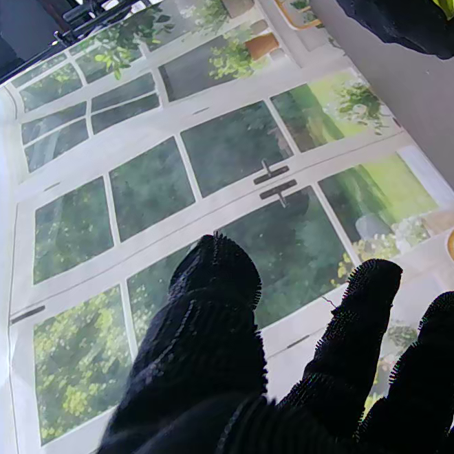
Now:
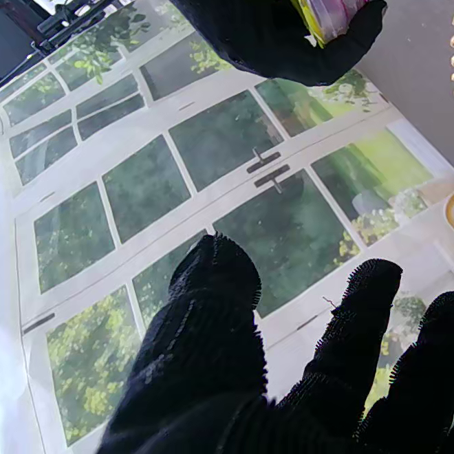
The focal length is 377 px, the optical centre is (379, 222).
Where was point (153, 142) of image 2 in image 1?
[163, 143]
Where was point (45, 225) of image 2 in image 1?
[46, 215]
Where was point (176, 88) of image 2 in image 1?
[192, 91]
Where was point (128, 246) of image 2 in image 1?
[127, 245]
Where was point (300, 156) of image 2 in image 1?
[309, 172]
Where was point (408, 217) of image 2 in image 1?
[409, 245]
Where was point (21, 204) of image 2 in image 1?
[25, 191]
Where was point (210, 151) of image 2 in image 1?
[220, 158]
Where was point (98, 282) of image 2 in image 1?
[93, 278]
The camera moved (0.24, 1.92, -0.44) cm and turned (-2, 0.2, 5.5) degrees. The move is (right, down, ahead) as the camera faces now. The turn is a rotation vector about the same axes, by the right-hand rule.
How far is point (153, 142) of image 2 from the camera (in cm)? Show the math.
Same point in image 1: (163, 143)
Lens distortion: small
Without the rotation = (163, 143) rotated by (2, -0.2, -5.5) degrees = (152, 150)
Parallax in y = 150 - 142 = 8 px, too small to triangulate
Depth ≈ 82.1 cm
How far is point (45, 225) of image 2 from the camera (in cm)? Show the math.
Same point in image 1: (46, 215)
Lens distortion: small
Without the rotation = (46, 215) rotated by (2, -0.2, -5.5) degrees = (44, 234)
Parallax in y = 234 - 225 = 9 px, too small to triangulate
Depth ≈ 76.5 cm
